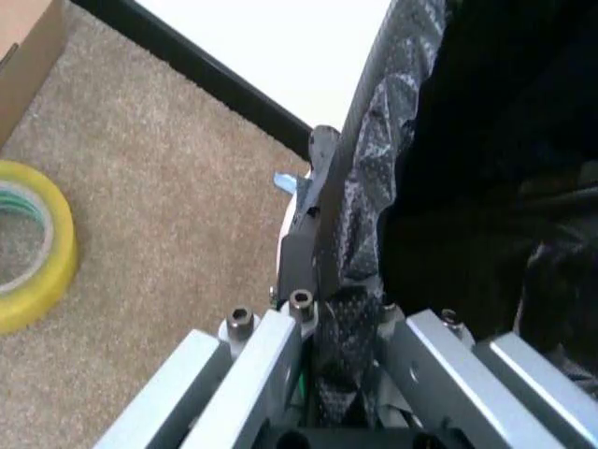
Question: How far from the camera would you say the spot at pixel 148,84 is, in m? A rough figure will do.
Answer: About 0.45 meters.

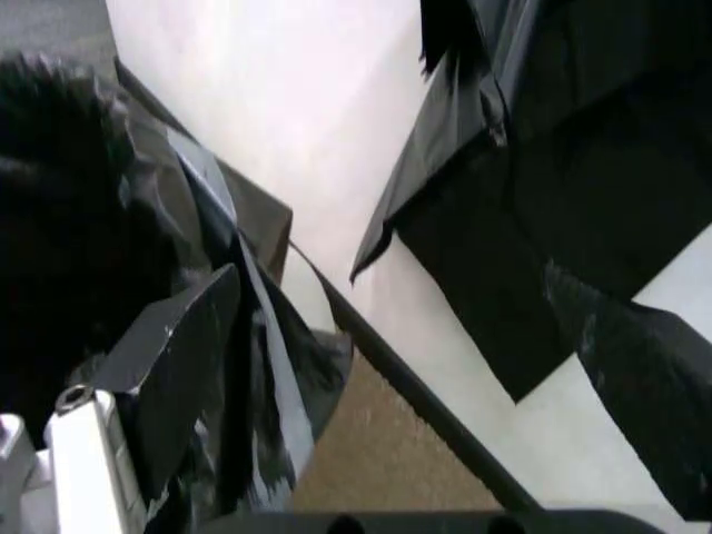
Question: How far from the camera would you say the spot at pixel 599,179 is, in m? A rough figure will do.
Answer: About 0.26 meters.

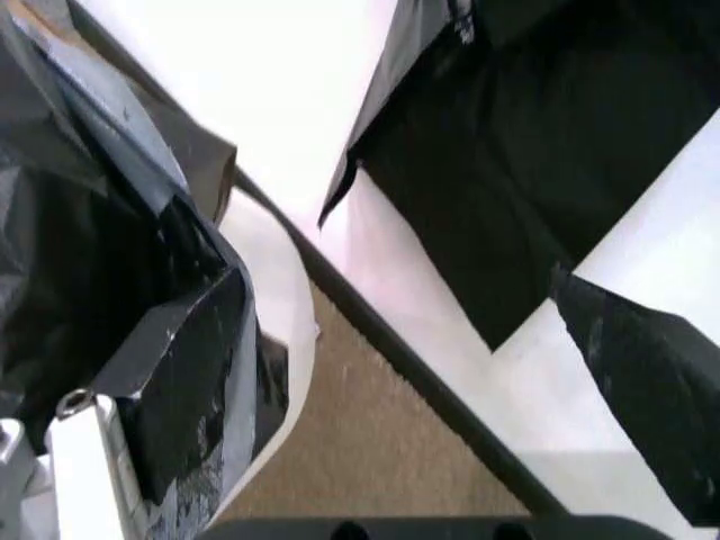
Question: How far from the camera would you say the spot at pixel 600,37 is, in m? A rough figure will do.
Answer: About 0.22 meters.

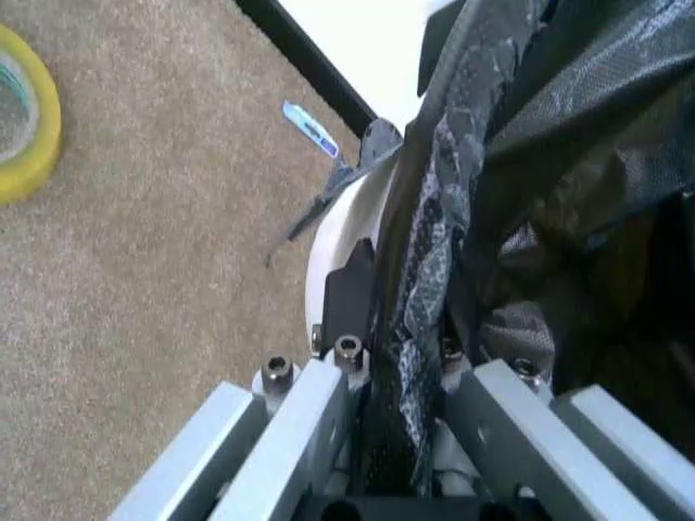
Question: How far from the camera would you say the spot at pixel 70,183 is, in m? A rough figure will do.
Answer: About 0.37 meters.

